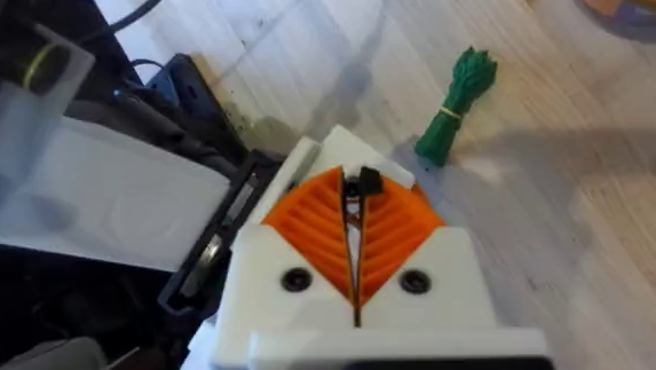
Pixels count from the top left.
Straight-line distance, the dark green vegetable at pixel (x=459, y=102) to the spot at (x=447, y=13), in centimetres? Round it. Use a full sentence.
A string stretched from the dark green vegetable at pixel (x=459, y=102) to the spot at (x=447, y=13) would measure 9 cm.
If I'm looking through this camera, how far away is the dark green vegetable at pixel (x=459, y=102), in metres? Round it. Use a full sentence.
From the lens, the dark green vegetable at pixel (x=459, y=102) is about 0.35 m away.
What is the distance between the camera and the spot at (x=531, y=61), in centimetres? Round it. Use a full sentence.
From the viewpoint of this photo, the spot at (x=531, y=61) is 35 cm away.
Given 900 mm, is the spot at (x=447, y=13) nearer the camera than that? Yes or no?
Yes.
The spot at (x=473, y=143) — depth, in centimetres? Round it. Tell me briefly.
The spot at (x=473, y=143) is at a depth of 37 cm.
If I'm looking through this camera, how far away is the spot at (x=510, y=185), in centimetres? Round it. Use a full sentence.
Relative to the camera, the spot at (x=510, y=185) sits at a depth of 36 cm.
